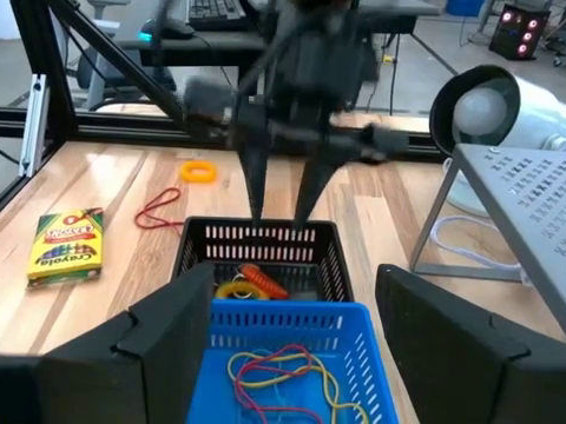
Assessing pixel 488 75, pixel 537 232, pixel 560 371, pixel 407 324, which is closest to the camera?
pixel 560 371

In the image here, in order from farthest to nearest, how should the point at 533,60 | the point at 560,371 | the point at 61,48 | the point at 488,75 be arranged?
the point at 533,60, the point at 61,48, the point at 488,75, the point at 560,371

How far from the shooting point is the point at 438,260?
448mm

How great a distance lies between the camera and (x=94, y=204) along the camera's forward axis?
480 mm

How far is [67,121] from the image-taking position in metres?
0.581

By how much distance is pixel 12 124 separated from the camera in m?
0.593

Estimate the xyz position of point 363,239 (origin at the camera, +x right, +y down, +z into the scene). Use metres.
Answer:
(0.097, 0.034, 0.471)

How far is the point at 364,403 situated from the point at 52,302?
297 mm

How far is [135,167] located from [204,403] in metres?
0.372

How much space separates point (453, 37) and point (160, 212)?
5.302m

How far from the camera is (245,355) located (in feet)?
1.062

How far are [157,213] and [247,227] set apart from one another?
0.145 meters

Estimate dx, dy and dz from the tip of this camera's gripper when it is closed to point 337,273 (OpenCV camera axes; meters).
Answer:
(0.047, 0.039, 0.251)

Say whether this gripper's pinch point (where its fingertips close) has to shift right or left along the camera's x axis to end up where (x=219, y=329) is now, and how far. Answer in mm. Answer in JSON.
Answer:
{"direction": "left", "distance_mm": 57}

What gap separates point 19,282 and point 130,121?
0.340 metres

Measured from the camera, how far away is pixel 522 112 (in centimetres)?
42.7

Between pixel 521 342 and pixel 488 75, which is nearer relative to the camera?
pixel 521 342

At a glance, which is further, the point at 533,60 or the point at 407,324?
the point at 533,60

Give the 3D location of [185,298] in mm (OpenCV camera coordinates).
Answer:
(-21, 18, 80)

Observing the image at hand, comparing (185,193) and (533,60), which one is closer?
(185,193)

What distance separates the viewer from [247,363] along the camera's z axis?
0.313 meters

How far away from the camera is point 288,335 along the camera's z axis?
32.8 cm

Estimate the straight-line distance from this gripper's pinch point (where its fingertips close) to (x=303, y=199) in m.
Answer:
0.202

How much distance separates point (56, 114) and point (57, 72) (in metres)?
0.065

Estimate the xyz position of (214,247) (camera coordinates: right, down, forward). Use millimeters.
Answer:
(-74, 38, 406)

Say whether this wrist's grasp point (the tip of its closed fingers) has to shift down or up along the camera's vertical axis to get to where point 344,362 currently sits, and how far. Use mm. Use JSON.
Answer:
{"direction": "down", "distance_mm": 109}

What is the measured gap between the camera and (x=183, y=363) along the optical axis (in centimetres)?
7.8
